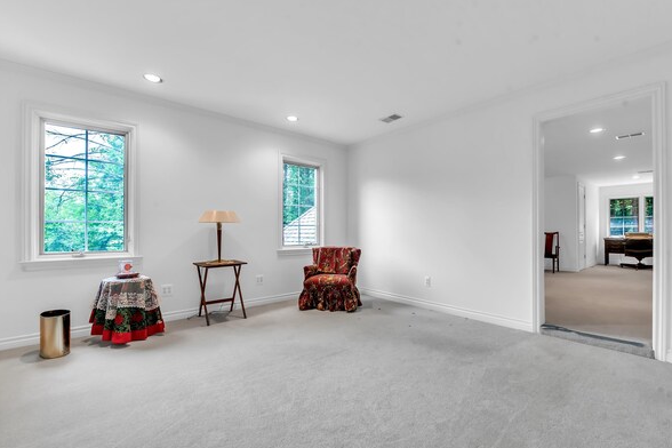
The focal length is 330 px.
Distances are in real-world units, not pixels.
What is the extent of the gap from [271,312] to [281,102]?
259 cm

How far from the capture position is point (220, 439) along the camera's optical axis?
5.66 feet

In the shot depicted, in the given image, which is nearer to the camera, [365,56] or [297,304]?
[365,56]

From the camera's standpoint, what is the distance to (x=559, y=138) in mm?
4896

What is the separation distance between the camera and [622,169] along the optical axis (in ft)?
24.2

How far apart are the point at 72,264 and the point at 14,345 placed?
798 millimetres

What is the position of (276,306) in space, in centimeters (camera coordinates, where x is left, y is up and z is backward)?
(82, -114, -458)

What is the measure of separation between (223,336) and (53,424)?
155 centimetres

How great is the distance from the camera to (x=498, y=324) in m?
3.64

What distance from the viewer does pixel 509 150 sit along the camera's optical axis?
3.59 m

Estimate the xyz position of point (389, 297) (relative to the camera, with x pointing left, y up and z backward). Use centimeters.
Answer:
(-81, -111, -500)

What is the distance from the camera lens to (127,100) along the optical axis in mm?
3654

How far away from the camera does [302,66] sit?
10.00ft

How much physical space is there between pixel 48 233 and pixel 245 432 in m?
2.93

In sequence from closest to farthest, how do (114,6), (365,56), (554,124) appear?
(114,6)
(365,56)
(554,124)

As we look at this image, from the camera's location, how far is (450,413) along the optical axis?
192 centimetres

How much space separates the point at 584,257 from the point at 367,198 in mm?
7099

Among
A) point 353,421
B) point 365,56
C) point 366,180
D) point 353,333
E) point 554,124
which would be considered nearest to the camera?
point 353,421

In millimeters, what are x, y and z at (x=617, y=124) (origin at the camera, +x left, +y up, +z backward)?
(-3634, 1288, -4185)

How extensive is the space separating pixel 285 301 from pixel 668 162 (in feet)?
14.5

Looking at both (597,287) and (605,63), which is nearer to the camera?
(605,63)

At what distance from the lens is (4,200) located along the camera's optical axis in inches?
119

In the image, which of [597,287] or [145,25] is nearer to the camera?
[145,25]
